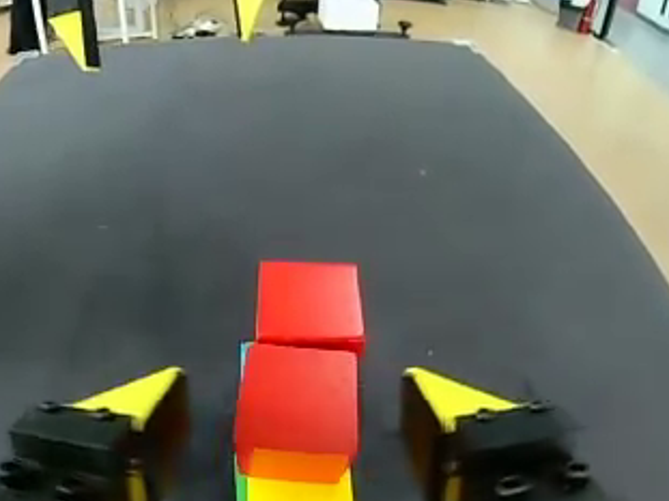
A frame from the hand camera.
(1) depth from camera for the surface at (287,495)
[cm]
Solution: Close to 11.7 cm.
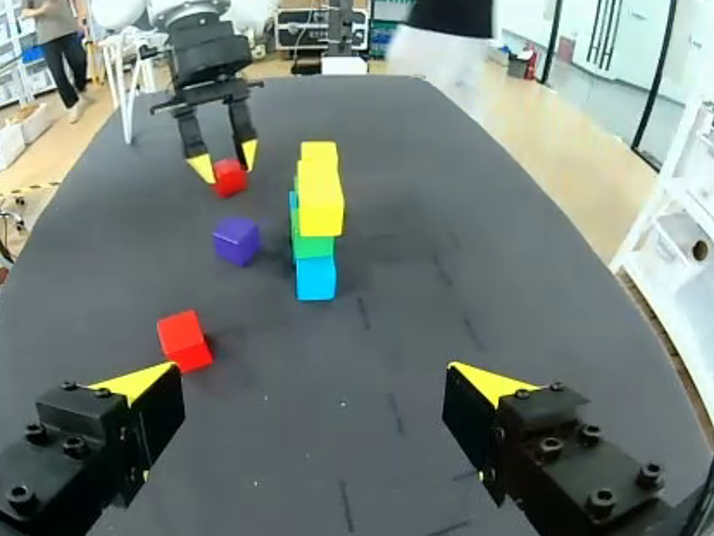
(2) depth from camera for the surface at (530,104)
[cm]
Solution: Close to 305.6 cm.
